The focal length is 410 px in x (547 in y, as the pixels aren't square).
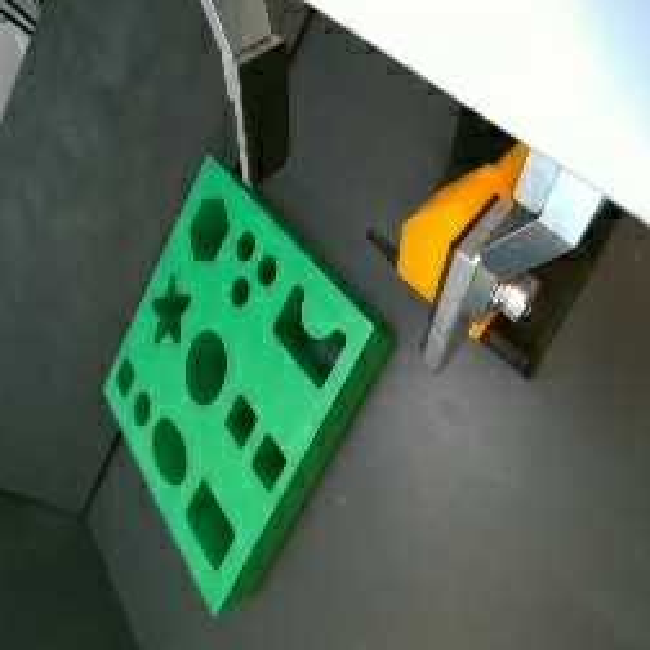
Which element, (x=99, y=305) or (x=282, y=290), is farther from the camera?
(x=99, y=305)

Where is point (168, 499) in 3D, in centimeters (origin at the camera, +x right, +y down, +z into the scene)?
(-14.7, 12.3, 37.6)

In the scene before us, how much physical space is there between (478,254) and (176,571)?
1.417 feet

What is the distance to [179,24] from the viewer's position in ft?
1.299

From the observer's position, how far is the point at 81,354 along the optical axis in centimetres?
45.9

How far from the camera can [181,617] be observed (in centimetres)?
41.6

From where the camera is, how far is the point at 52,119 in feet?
1.294

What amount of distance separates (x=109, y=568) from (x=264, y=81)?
494 mm

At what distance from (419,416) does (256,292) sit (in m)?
0.158

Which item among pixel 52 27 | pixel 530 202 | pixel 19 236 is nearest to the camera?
pixel 530 202

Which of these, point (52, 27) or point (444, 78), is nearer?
point (444, 78)

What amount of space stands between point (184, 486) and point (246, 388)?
96mm

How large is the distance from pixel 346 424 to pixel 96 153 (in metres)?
0.328

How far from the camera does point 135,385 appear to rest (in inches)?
16.44

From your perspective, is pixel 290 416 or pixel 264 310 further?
pixel 264 310

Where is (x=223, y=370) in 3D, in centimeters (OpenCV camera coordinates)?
(-10.7, 3.6, 42.3)

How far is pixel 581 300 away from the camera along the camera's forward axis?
281 mm

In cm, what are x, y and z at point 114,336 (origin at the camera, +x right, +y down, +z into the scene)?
(-24.5, 1.0, 46.3)

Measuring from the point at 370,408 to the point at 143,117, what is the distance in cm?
31.8

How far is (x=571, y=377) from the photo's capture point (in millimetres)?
279

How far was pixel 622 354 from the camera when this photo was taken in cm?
26.7

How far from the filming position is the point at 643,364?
261mm

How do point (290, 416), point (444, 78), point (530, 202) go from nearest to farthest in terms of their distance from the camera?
point (444, 78), point (530, 202), point (290, 416)
